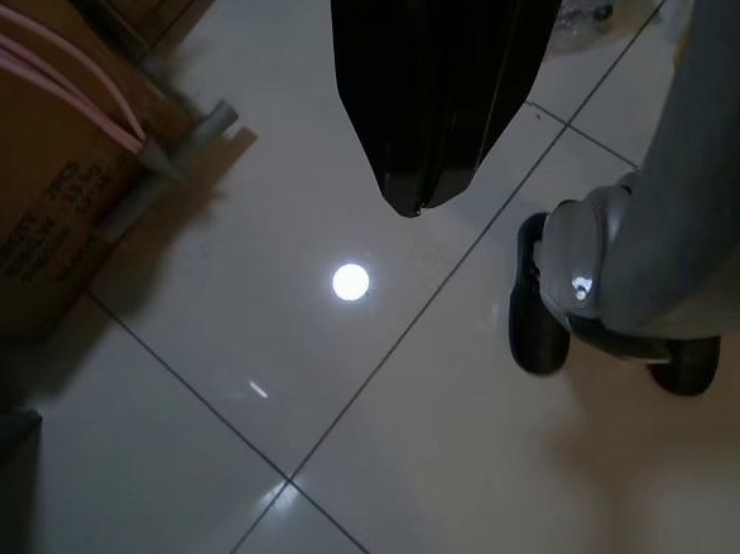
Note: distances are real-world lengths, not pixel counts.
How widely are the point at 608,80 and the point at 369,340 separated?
1.447 feet

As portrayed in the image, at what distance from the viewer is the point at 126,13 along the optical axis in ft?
2.231

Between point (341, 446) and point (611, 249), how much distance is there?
1.462 ft

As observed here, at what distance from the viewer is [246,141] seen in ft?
2.249

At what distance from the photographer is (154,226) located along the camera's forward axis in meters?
0.678

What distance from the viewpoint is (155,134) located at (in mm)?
612

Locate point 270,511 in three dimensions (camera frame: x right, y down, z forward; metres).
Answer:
(-0.118, 0.280, 0.618)

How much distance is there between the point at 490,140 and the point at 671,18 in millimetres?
729

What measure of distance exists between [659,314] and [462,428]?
16.32 inches

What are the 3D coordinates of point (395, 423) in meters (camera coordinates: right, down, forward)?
(0.031, 0.174, 0.613)

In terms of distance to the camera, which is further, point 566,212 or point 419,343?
point 419,343

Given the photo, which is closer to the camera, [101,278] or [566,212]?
[566,212]

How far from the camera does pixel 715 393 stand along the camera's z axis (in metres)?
0.573

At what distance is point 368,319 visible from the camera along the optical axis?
2.087ft

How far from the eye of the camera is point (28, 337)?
2.147 ft

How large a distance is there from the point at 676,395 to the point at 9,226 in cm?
73.5

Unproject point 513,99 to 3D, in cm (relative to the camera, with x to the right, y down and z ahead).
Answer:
(2.0, -2.5, 7.1)

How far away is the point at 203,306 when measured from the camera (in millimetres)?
664

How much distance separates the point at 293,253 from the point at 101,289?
0.262m

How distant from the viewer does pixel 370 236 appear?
65.1 cm
